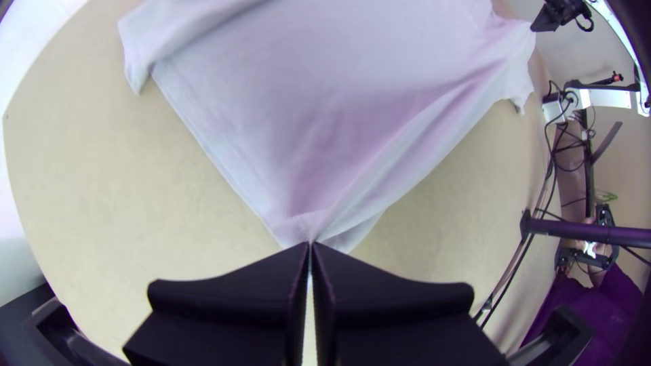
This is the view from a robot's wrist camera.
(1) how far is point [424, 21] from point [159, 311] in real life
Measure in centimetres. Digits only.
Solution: 37.5
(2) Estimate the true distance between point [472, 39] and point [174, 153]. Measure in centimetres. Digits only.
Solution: 42.6
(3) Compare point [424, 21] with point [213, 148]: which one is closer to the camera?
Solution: point [213, 148]
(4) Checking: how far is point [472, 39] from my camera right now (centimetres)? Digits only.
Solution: 24.6
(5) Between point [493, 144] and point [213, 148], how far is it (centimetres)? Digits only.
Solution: 35.5
